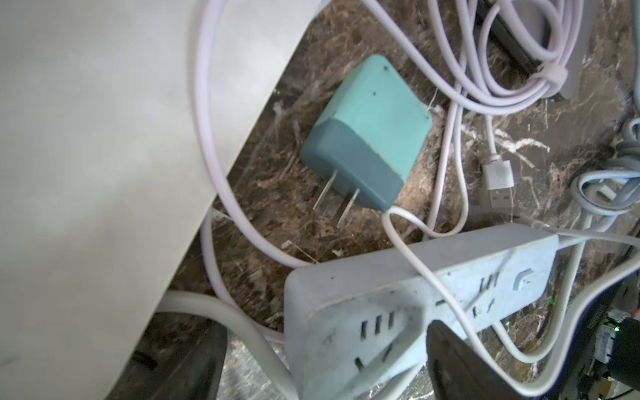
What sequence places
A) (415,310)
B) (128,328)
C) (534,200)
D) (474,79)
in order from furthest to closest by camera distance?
(534,200), (474,79), (415,310), (128,328)

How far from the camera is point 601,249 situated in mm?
249

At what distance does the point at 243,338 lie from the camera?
3.77 inches

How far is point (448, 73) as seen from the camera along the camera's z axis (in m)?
0.138

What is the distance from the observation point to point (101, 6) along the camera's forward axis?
0.207 ft

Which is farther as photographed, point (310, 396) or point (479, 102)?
point (479, 102)

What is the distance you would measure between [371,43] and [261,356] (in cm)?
14.2

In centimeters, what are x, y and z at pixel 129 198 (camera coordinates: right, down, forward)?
(-5.5, 0.0, 6.8)

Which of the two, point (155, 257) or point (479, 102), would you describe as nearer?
point (155, 257)

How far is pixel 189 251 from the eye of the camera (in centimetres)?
9.1

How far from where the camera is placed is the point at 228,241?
0.317 ft

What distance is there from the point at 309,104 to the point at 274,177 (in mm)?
35

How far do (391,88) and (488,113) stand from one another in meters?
0.083

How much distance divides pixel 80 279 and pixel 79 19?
65 millimetres

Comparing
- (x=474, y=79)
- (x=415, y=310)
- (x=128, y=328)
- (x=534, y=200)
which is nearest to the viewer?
(x=128, y=328)

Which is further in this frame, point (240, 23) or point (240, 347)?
point (240, 347)

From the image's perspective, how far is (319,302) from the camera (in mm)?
78

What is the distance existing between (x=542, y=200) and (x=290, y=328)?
0.228m

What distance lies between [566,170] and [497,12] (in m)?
0.162

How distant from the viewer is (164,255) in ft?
0.240

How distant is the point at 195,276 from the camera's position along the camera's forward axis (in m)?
0.093

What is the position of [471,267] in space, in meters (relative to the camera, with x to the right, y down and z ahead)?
(0.070, 0.029, 0.108)

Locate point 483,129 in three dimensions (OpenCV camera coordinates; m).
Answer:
(0.109, -0.044, 0.156)
